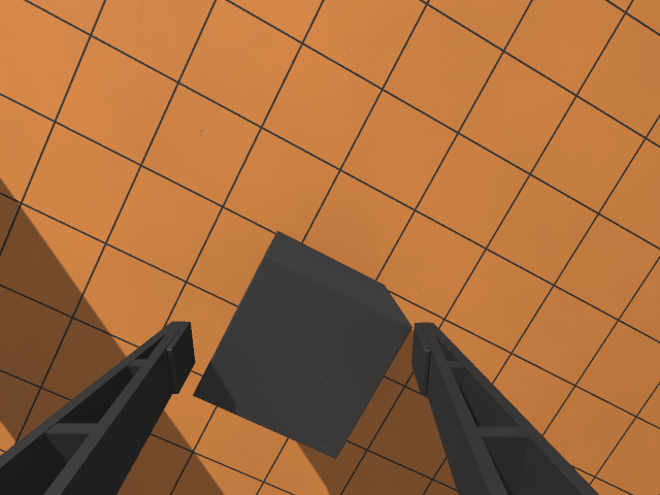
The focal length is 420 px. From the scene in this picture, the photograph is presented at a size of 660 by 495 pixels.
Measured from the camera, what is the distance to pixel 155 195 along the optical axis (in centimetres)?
17.5

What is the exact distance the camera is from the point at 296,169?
0.176 m

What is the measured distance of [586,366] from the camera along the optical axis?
0.198 metres

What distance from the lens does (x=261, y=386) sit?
135 mm

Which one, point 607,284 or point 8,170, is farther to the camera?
point 607,284

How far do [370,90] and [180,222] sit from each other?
96 millimetres

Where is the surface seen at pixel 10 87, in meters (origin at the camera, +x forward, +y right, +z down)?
(0.165, -0.125, -0.063)

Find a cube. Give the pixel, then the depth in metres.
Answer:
[305, 347], 0.134 metres

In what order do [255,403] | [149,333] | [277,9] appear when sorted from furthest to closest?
[149,333], [277,9], [255,403]

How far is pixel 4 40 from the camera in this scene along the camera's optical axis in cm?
16.2

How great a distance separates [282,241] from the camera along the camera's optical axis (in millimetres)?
160

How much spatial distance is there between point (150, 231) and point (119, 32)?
7.8cm

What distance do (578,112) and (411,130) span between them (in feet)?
0.233

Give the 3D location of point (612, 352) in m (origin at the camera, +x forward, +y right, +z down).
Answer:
(0.197, 0.133, 0.049)

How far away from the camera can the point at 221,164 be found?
0.174 meters

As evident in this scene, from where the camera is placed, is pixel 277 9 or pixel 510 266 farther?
pixel 510 266

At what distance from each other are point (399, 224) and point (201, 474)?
0.150 m

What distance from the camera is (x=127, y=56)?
165 millimetres
